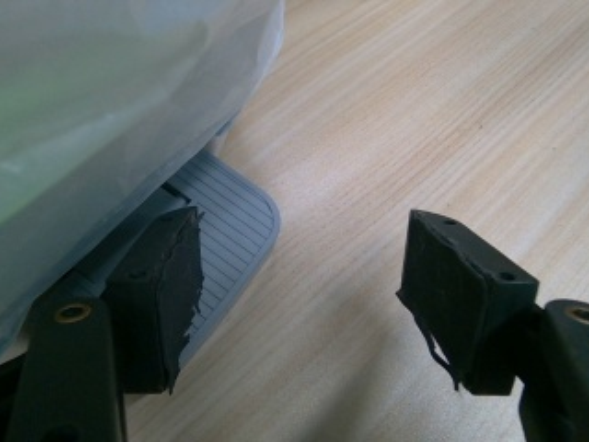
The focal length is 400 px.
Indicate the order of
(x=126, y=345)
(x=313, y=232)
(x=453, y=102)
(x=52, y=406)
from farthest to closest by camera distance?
(x=453, y=102), (x=313, y=232), (x=126, y=345), (x=52, y=406)

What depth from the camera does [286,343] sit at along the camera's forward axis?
0.367 feet

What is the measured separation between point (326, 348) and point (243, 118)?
0.302 ft

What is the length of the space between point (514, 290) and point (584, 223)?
97 mm

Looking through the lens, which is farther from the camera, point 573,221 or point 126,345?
point 573,221

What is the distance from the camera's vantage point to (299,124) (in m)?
0.157

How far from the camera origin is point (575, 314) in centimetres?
6.7

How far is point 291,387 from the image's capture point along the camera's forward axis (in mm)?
106

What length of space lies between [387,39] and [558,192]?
100 millimetres

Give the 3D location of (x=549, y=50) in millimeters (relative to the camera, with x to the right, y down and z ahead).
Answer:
(121, -81, 196)

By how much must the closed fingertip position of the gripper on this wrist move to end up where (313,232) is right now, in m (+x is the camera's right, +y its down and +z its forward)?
(0.003, -0.004, 0.017)

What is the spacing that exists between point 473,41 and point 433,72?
1.37 inches

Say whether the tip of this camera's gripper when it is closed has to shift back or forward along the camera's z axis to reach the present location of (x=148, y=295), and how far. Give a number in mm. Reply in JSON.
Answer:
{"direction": "back", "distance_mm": 47}

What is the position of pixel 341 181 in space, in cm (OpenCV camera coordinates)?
(1.6, -1.4, 14.4)

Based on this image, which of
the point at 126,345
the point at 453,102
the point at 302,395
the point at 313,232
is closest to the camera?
the point at 126,345

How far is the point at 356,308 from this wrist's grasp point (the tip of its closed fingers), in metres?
0.024

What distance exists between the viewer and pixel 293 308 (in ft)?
0.385

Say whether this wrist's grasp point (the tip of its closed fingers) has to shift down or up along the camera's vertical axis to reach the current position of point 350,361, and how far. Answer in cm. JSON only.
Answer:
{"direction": "down", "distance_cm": 3.1}

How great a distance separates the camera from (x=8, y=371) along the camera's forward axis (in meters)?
0.058

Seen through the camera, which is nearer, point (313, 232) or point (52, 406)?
point (52, 406)

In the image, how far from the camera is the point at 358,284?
0.404 feet

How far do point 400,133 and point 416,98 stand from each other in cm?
2.3

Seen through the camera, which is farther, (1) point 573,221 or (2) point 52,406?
(1) point 573,221

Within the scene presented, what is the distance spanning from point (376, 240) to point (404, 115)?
61mm

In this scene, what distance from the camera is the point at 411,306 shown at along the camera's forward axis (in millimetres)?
105

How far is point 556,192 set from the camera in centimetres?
14.9

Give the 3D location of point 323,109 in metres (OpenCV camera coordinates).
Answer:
(0.011, -0.045, 0.162)
